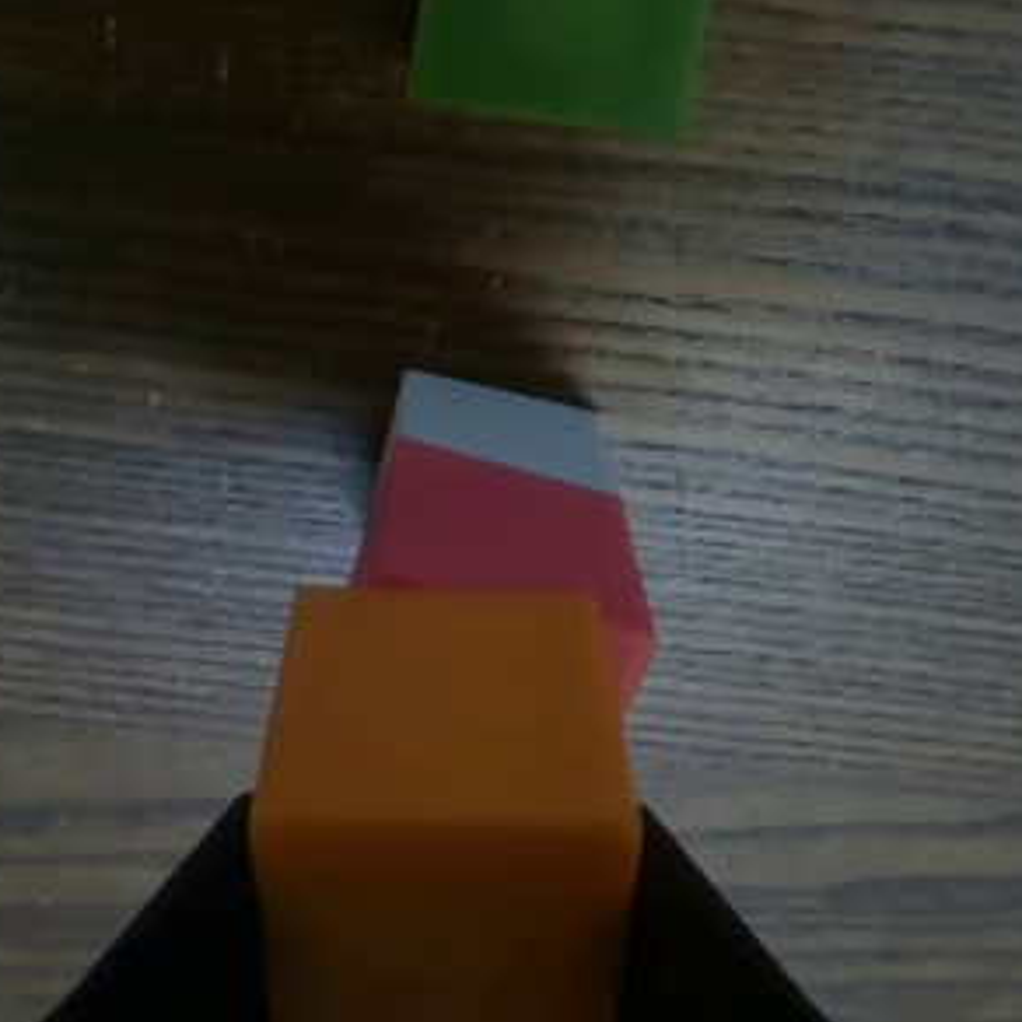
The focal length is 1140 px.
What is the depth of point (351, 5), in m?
0.125
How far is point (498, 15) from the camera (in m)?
0.101
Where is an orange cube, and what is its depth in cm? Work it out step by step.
Position in the image: (446, 799)
Endpoints: (253, 823), (638, 828)
Span in pixels = √((638 - 253)² + (828 - 823)²) = 385 px
Physical span ≈ 2.7 cm
Depth = focal length × physical span / span in pixels = 1140 × 2.7 / 385 = 8.0 cm
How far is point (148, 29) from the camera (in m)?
0.127
